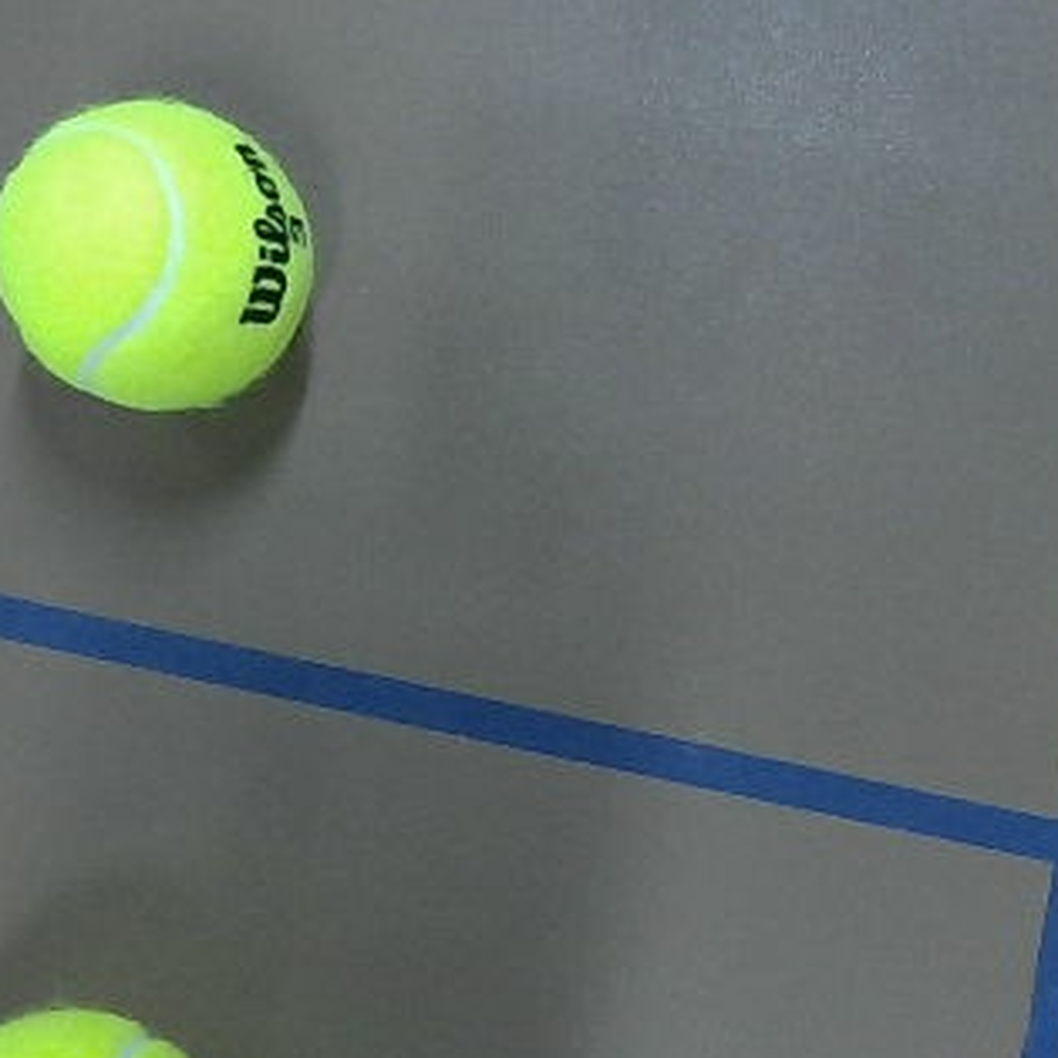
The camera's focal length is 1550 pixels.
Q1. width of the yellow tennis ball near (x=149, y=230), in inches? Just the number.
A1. 2.6

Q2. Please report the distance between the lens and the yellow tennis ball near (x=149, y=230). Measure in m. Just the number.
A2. 0.322

